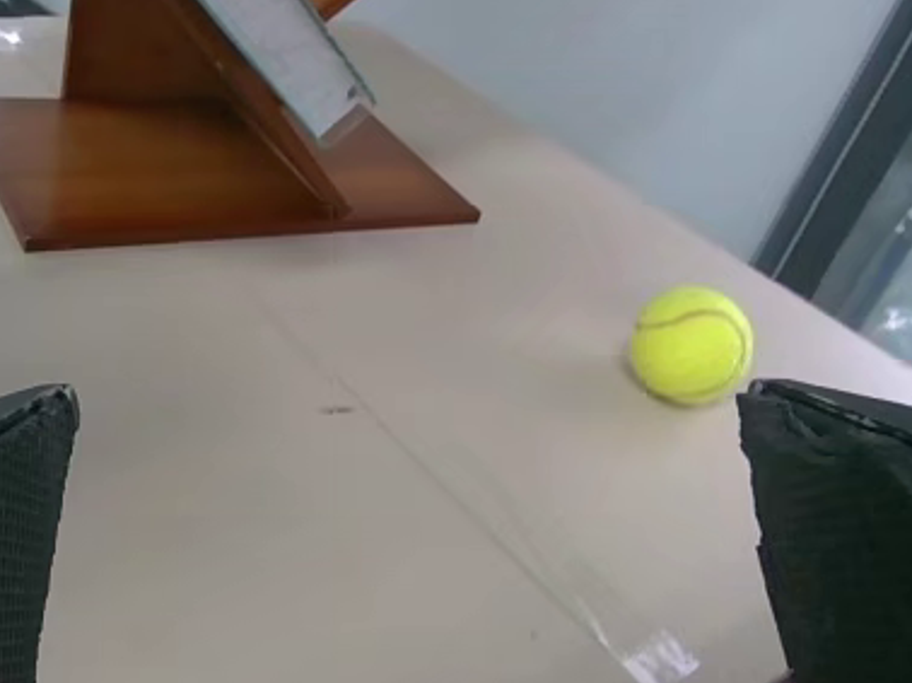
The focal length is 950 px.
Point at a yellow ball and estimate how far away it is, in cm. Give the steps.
Position in the image: (688, 351)
Endpoints: (630, 346), (751, 346)
Size in pixels = 751 - 630 = 121 px
True size: about 5.7 cm
Depth = focal length * true size / size in pixels = 950 * 5.7 / 121 = 44.8 cm
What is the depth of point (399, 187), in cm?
61.5
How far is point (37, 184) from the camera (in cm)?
50.3
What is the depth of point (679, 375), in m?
0.474
